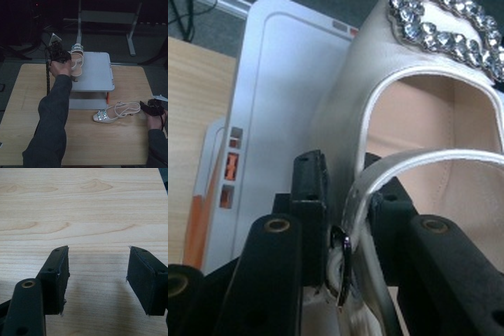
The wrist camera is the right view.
<question>Could you estimate how far the point at (294, 71) is from the camera?</question>
<answer>16.1 cm.</answer>
<question>Could you estimate how far the point at (475, 223) is from the camera?</question>
<answer>16.0 cm.</answer>
<question>Along the camera's optical axis, how much farther is the point at (220, 194) than the point at (388, 220)?</question>
<answer>4.1 cm.</answer>
<question>Which is the closer of the two, the point at (373, 194) or the point at (402, 89)?</question>
<answer>The point at (373, 194).</answer>
